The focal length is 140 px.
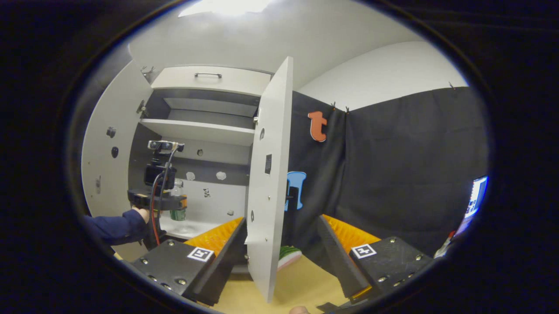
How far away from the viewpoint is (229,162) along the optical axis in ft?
2.27

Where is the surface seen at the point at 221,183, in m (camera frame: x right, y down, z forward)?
(-0.307, 0.136, 0.671)

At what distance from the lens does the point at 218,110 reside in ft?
2.02

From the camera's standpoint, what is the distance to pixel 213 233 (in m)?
0.10

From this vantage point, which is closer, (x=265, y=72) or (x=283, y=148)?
(x=283, y=148)

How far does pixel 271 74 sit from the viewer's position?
20.39 inches

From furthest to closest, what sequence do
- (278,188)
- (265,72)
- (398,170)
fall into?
1. (398,170)
2. (265,72)
3. (278,188)

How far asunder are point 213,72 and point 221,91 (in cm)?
12.0

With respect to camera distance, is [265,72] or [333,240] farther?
[265,72]

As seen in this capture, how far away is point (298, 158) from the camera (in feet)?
3.07

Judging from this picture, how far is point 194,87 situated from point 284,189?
50.9cm

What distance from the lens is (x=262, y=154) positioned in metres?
0.32

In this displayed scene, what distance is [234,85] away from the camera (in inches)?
17.27

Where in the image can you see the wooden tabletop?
(301, 283)

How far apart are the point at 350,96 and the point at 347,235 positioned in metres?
1.60

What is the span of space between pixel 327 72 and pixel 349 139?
1470 mm

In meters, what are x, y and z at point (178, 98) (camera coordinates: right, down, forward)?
(-0.443, -0.304, 0.435)

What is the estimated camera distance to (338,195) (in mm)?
1003

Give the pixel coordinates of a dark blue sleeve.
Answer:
(111, 226)
